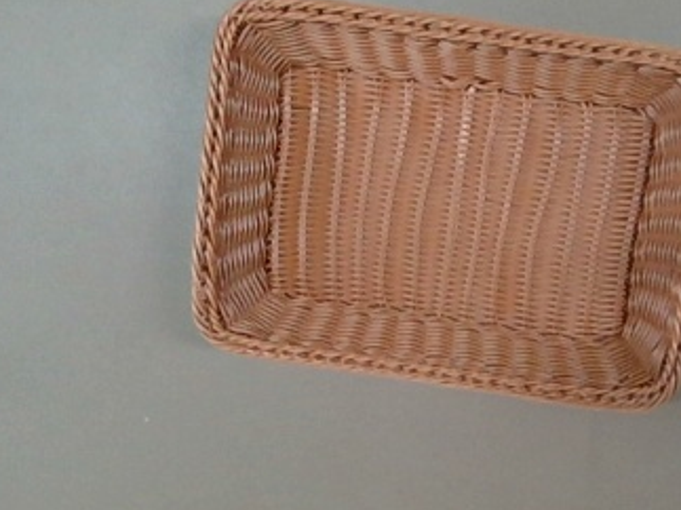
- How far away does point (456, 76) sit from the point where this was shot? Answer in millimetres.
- Roughly 584 millimetres
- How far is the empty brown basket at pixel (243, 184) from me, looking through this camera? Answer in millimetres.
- Roughly 600 millimetres
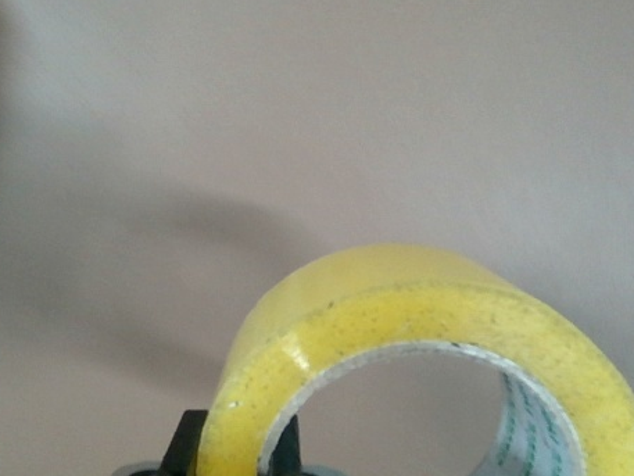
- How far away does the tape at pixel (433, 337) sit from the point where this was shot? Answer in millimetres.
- Roughly 124 millimetres
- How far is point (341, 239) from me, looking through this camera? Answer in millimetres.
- Roughly 315 millimetres
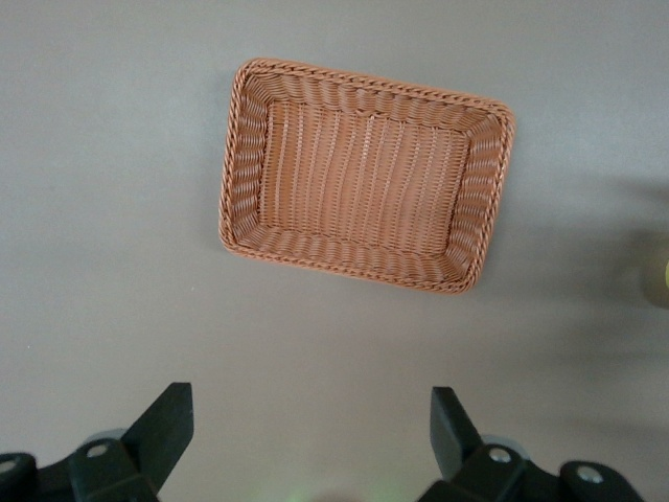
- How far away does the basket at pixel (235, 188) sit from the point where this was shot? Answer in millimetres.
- Roughly 524 millimetres
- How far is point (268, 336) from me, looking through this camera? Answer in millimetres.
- Roughly 624 millimetres
